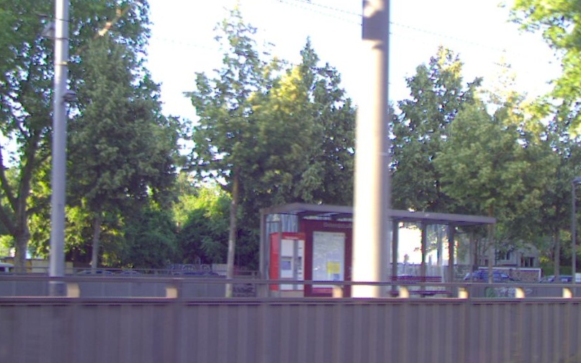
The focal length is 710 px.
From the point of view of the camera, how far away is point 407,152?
3654 centimetres

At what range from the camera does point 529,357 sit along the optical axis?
6.92 metres

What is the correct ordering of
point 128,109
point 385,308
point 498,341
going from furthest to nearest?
point 128,109 > point 498,341 > point 385,308

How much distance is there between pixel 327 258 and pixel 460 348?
14274 mm

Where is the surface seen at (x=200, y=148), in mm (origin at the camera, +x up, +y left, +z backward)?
(827, 2447, -19008)

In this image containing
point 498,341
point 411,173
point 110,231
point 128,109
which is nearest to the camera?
point 498,341

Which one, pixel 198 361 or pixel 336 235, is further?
pixel 336 235

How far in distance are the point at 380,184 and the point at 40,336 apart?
3.43 metres

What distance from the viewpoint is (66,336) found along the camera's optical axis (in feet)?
14.6

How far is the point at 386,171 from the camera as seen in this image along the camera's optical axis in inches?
272

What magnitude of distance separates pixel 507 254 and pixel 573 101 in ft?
227

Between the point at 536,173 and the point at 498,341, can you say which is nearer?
the point at 498,341

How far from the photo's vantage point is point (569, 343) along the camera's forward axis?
7.25 metres

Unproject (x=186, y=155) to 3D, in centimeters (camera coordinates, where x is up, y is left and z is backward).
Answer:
(68, 290, -1958)

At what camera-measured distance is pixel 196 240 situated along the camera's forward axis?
55.8 meters

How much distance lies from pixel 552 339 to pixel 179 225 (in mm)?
51603

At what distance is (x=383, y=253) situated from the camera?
669cm

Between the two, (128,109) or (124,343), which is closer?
(124,343)

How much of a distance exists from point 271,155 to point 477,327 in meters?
11.7

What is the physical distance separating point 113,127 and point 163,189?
3316 mm

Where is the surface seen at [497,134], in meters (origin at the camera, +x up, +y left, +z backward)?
(1.38, -6.47, -23.06)

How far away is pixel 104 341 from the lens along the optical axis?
4619mm

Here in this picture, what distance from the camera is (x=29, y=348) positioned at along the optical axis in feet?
14.2
